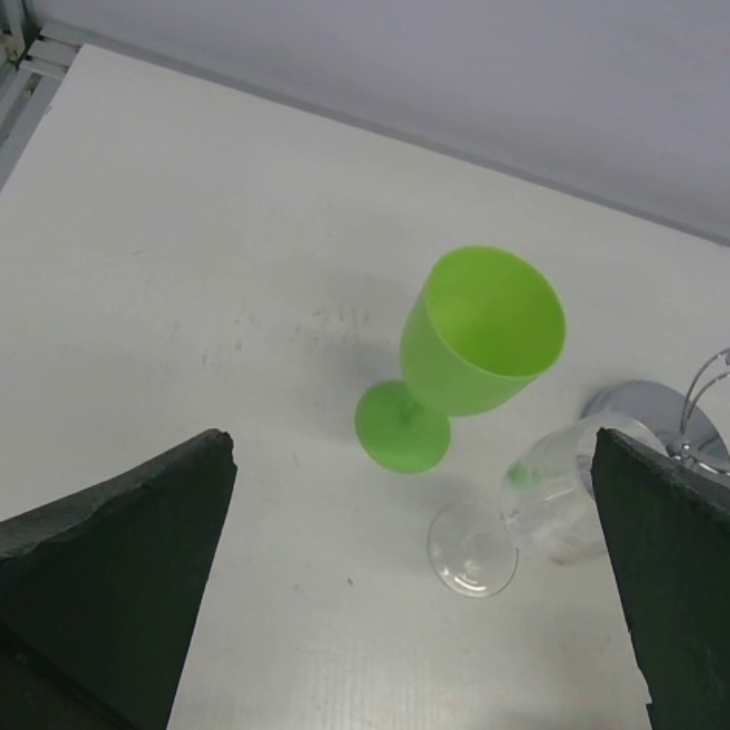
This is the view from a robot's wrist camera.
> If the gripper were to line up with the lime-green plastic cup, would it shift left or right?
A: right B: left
A
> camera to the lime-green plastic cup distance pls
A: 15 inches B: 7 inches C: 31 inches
A
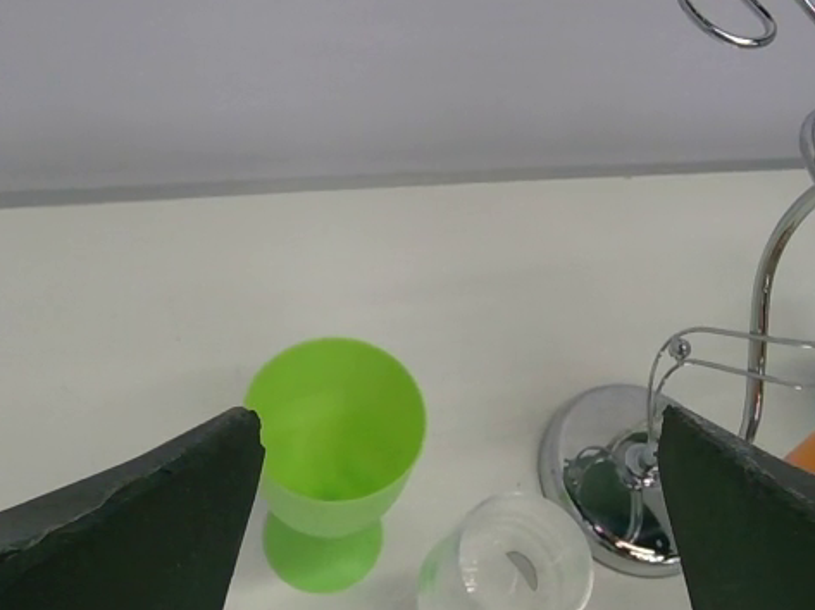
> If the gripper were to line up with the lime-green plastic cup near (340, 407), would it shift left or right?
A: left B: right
A
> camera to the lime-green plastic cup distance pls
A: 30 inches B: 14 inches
B
